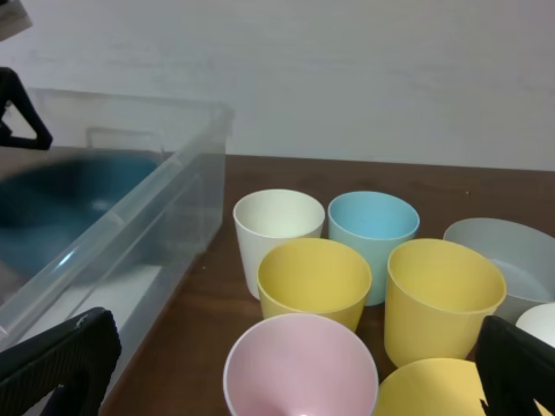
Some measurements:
**Forward distance along the gripper's pointing direction, fingertips to the container located at <152, 123>?**
34.0 centimetres

**Question for the scene: gripper goes 10 centimetres ahead in its facing direction — is the blue bowl located at <34, 212> still beyond it?**
yes

**The pink cup, left or right of the fingertips, and how much?**
right by 0.5 centimetres

**Along the approach axis only, how far from the fingertips to the pink cup?**
9.6 centimetres

